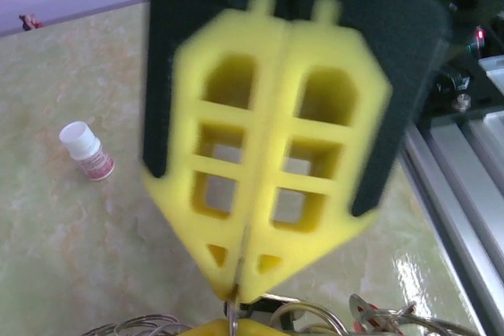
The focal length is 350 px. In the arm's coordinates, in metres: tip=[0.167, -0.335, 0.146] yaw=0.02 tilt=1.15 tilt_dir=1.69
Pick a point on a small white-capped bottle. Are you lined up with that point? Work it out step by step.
Small white-capped bottle: pixel (84, 147)
Going straight down, the gripper lands at: (232, 315)
Gap right in the picture ≈ -0.151 m
Gap up in the picture ≈ 0.182 m
Picture right, in the arm's axes = (cos(yaw), sin(yaw)) = (cos(0.02), sin(0.02)) = (1.000, 0.020)
Picture up, in the arm's axes = (-sin(yaw), cos(yaw)) = (-0.020, 1.000)
Move = gap right × picture right + gap up × picture up = -0.151 × (1.000, 0.020) + 0.182 × (-0.020, 1.000) = (-0.155, 0.179) m
New position = tip + move = (0.167, -0.335) + (-0.155, 0.179) = (0.012, -0.156) m
Length of the move = √((-0.155)² + 0.179²) = 0.237 m
Lined up (within 0.02 m)? 0.237 ≥ 0.02, so no
